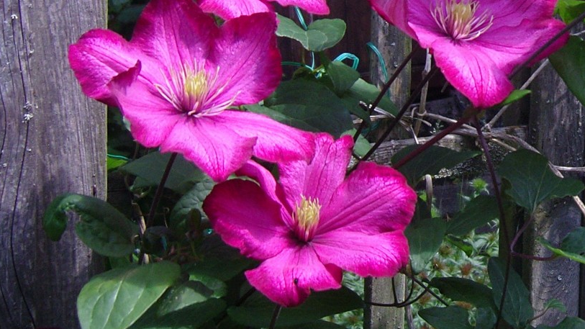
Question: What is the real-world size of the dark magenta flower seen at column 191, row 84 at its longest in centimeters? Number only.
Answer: 14.1

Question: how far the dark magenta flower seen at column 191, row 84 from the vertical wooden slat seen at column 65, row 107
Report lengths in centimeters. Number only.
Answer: 17.8

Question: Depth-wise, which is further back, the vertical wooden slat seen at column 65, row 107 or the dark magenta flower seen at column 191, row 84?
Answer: vertical wooden slat

